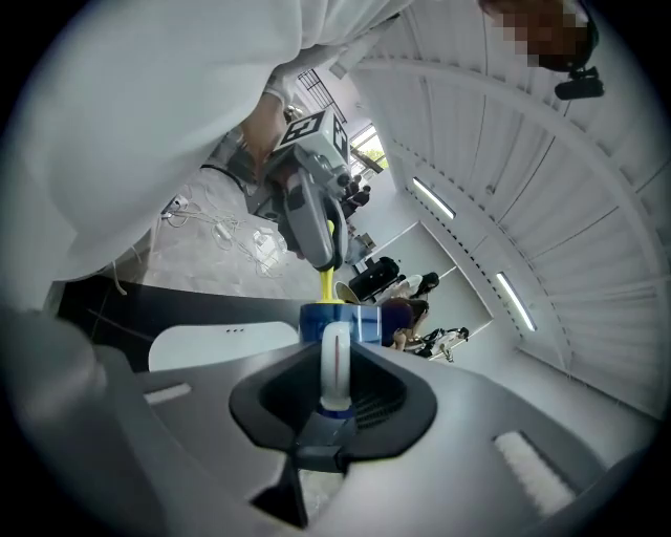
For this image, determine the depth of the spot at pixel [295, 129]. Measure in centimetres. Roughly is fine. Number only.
15

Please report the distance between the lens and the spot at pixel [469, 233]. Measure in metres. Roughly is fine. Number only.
2.98

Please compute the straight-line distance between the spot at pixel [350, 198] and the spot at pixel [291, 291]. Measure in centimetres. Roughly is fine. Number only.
382

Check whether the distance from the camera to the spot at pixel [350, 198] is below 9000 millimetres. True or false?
true

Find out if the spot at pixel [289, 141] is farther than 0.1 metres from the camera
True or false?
true

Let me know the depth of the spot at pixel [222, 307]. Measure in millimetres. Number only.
342

